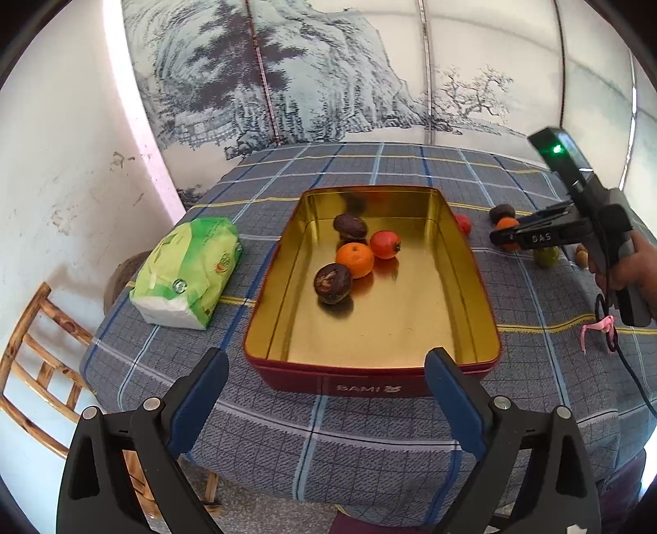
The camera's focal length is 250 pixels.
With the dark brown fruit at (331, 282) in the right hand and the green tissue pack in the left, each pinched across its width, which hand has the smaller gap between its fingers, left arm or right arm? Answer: Right arm.
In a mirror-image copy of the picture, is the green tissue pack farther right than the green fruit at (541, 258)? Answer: Yes.
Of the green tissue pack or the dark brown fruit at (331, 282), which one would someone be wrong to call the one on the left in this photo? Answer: The dark brown fruit.
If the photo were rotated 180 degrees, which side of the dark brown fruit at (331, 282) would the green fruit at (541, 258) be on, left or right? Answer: Left.
